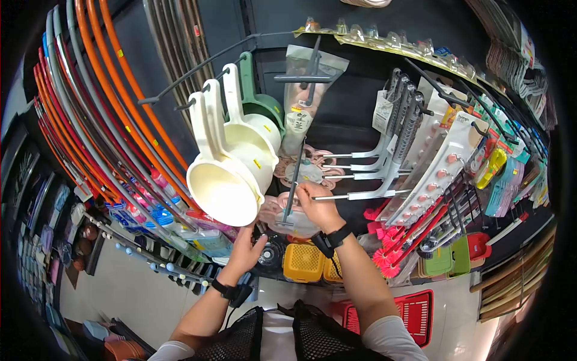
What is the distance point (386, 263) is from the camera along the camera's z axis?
2.198 ft

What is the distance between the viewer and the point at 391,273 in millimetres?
635

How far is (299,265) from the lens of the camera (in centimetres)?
104.8

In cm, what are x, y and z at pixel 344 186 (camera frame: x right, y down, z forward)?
(34.3, 7.4, 95.6)

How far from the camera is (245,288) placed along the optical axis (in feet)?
1.305

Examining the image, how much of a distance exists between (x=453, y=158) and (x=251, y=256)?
48.6cm

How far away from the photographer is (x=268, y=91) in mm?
531

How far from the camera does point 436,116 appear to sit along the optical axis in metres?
0.267

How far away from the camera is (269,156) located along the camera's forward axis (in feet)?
1.295

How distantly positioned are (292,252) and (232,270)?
2.486ft

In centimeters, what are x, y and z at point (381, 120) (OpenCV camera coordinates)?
(18.2, -9.3, 28.5)

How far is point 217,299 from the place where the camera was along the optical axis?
1.070 feet

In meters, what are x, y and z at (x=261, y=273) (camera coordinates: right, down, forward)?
(-0.125, 0.687, 1.122)

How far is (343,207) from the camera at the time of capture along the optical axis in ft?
3.596

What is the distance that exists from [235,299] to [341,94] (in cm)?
65.1

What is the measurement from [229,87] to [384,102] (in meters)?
0.282

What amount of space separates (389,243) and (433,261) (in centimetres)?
55.4
